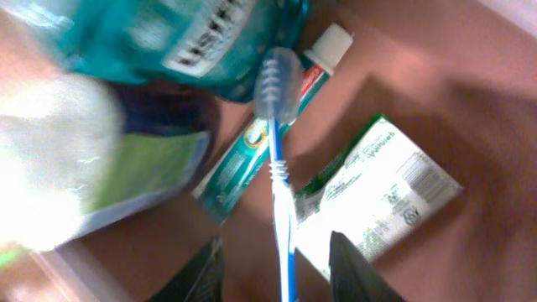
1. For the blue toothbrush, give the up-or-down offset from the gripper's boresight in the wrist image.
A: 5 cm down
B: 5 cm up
B
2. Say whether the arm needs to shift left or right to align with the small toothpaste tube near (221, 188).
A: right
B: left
B
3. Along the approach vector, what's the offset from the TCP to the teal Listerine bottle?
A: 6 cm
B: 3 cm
B
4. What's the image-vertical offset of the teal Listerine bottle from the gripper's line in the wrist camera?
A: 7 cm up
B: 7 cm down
A
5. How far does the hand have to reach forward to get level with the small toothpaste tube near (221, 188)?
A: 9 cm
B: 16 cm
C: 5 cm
A
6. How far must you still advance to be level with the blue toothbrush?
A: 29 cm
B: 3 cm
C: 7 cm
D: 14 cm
C
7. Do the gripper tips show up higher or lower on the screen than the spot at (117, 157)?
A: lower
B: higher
A
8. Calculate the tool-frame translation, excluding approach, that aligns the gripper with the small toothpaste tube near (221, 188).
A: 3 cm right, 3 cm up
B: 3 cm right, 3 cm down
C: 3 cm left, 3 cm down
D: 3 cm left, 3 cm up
C
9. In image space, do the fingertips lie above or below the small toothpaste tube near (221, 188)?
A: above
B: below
B
